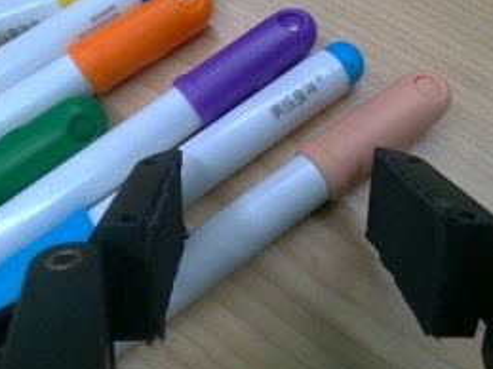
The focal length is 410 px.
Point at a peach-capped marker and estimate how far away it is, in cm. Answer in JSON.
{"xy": [353, 145], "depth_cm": 11.3}
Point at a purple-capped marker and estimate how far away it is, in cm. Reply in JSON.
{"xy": [242, 65], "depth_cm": 12.1}
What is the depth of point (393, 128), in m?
0.12
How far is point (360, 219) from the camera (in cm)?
11.7
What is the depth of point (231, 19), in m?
0.14
